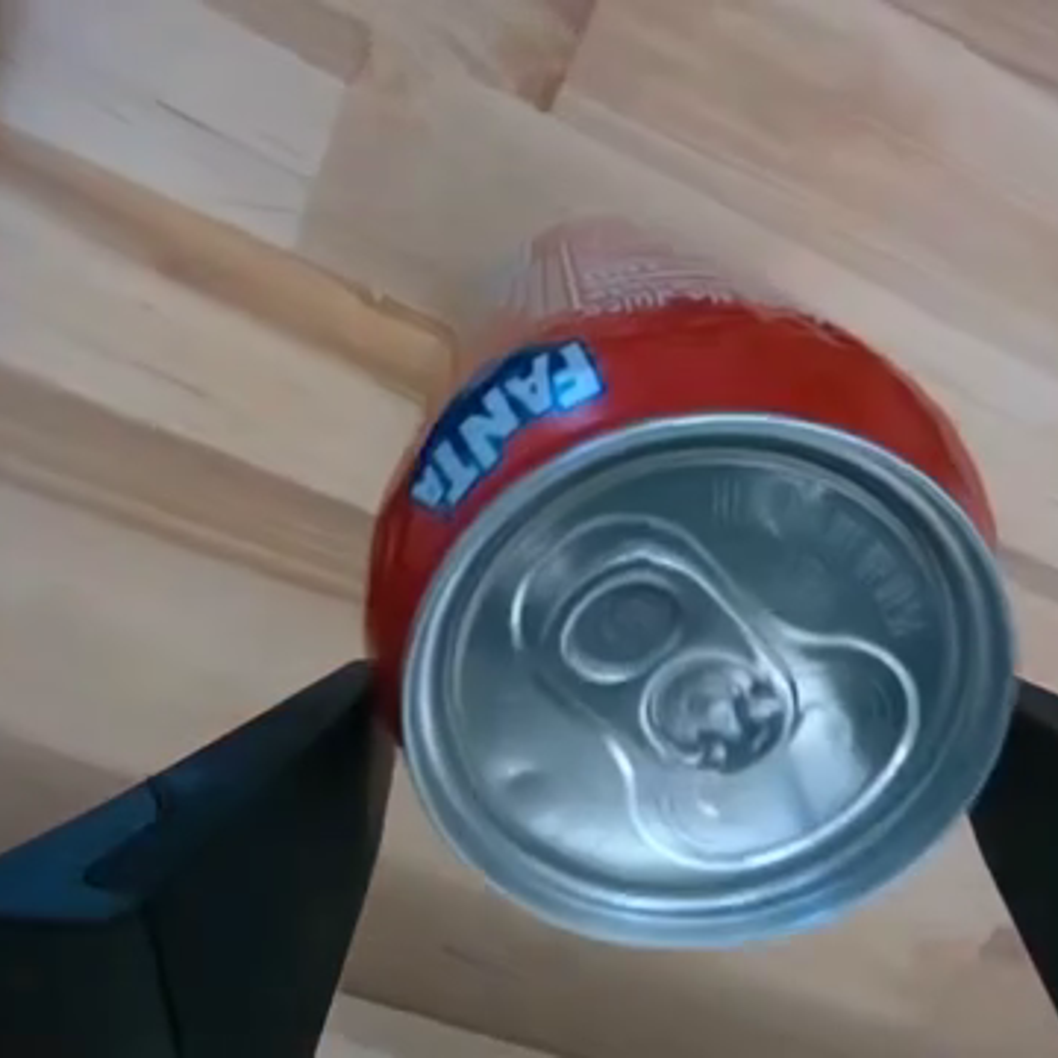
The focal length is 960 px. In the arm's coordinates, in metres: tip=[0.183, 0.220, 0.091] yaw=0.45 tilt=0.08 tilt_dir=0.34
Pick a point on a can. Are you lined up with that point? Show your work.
Can: at (692, 650)
Going straight down, the gripper lands at: (675, 703)
Gap right in the image ≈ -0.002 m
Gap up in the image ≈ 0.018 m
Image right, in the arm's axes = (cos(yaw), sin(yaw)) = (cos(0.45), sin(0.45)) = (0.900, 0.435)
Image up, in the arm's axes = (-sin(yaw), cos(yaw)) = (-0.435, 0.900)
Move = gap right · image right + gap up · image up = -0.002 · (0.900, 0.435) + 0.018 · (-0.435, 0.900) = (-0.010, 0.015) m
Goal = tip + move = (0.183, 0.220) + (-0.010, 0.015) = (0.173, 0.235) m
Distance to move = √((-0.010)² + 0.015²) = 0.018 m
Lined up (within 0.02 m)? 0.018 < 0.02, so yes
